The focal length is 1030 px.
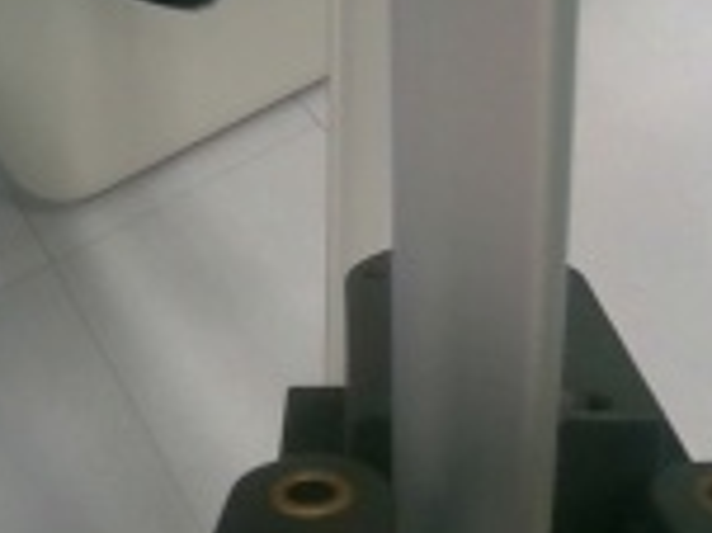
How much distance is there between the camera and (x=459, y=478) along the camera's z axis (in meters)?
0.075

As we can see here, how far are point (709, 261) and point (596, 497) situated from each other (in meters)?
0.206

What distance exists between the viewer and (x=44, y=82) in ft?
0.904

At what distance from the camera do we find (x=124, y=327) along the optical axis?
287mm

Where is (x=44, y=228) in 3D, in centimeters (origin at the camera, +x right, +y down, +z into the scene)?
(-9.5, -1.1, 31.4)

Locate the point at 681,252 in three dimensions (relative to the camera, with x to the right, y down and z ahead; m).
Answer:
(0.088, -0.004, 0.275)

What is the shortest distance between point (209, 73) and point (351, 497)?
0.803ft

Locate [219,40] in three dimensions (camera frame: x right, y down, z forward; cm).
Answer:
(-3.9, -6.5, 29.6)

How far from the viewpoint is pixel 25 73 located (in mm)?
271

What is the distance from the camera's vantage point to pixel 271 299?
28.5 cm

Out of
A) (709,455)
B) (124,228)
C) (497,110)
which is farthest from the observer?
(124,228)

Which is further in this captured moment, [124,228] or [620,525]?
[124,228]

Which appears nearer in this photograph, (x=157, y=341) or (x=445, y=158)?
(x=445, y=158)

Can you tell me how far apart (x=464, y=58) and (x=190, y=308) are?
0.231m

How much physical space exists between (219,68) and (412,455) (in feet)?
0.799

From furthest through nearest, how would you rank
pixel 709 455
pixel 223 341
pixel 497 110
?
pixel 223 341, pixel 709 455, pixel 497 110

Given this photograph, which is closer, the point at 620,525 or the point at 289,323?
the point at 620,525

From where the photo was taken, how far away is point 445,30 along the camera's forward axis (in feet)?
0.209

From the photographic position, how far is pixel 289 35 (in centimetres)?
31.0

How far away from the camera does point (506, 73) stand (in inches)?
2.53

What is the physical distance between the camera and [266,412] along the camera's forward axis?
263 millimetres

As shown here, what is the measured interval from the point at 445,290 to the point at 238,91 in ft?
0.835

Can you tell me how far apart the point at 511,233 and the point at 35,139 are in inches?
9.75
